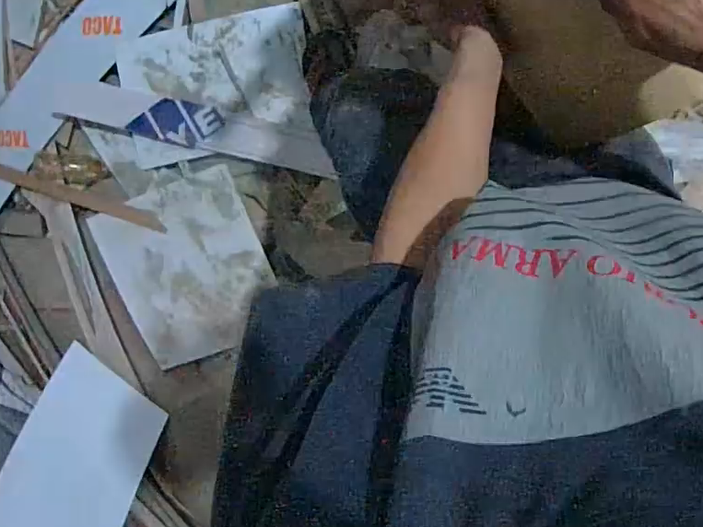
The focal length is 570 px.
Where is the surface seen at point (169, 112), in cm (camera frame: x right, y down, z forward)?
(-44.2, -32.5, 125.1)

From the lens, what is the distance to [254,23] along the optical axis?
3.909 feet

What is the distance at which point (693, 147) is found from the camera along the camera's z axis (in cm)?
131.5

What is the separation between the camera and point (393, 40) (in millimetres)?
1197

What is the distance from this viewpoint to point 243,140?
129.5cm

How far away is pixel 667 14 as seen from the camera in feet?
1.027

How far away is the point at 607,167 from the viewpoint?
52.4cm

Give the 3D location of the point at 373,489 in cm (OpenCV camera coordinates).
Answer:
(0.4, 10.2, 24.4)

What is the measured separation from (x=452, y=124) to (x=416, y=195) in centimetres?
6.8

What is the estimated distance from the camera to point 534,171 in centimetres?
53.6

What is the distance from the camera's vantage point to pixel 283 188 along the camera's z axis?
1.362 metres

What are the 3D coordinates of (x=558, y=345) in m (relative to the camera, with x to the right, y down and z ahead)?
(0.095, 0.040, 0.252)

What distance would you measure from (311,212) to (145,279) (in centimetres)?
48.7

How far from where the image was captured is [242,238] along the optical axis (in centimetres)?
139.3
